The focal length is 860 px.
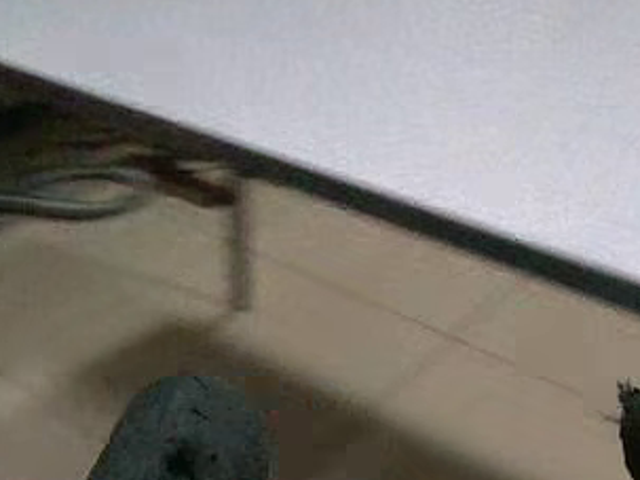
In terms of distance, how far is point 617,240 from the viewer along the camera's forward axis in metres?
0.351

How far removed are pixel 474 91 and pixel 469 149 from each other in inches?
3.17

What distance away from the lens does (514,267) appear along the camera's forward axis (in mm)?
362

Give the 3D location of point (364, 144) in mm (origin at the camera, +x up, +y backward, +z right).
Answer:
(47, -440, 23)

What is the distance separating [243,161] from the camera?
44.7 cm

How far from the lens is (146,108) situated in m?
0.483

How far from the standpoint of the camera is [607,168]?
41.3 centimetres

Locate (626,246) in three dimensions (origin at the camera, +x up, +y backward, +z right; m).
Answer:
(-0.003, -0.347, 0.126)

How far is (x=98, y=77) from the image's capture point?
1.732 ft

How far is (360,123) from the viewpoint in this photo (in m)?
0.465

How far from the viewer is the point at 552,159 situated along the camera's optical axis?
0.422m

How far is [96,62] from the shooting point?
0.552m

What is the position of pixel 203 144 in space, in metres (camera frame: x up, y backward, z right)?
(0.048, -0.463, -0.059)
